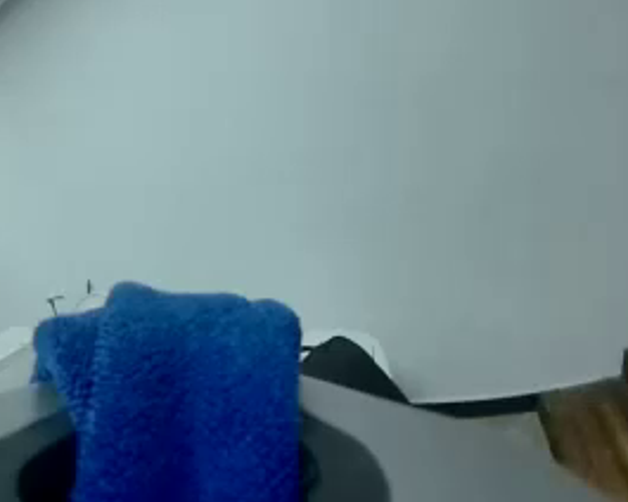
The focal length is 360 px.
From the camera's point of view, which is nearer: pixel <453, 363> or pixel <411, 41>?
Pixel <411, 41>
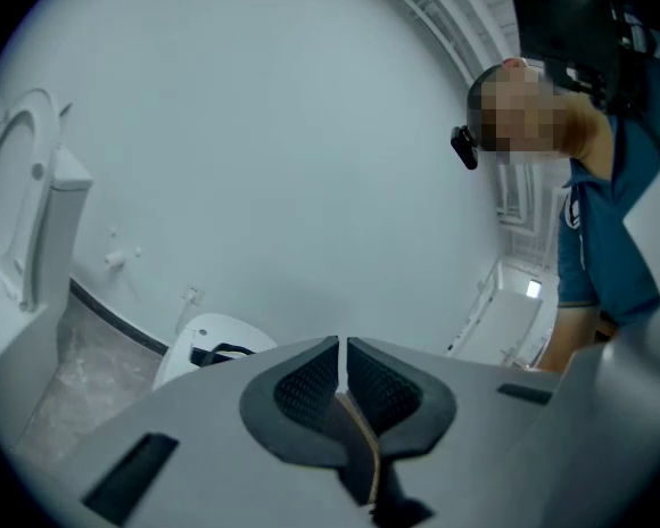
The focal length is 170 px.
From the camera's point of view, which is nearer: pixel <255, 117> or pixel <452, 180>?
Pixel <255, 117>
